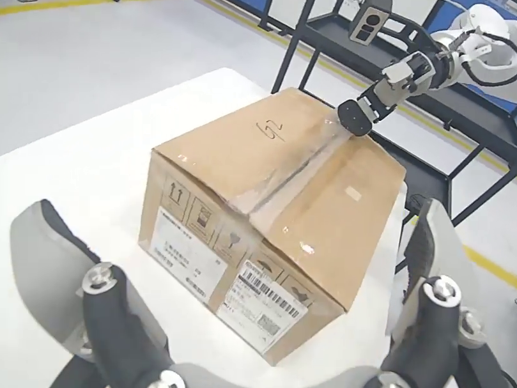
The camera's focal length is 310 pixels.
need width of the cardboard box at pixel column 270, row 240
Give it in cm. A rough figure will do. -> It's about 23 cm across.
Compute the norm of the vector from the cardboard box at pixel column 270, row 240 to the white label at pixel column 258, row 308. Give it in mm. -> About 98 mm apart.
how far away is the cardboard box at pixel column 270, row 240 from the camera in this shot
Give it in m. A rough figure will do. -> It's roughly 0.27 m from the lens.
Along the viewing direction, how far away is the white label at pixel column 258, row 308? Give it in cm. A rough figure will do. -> Somewhere near 32 cm.
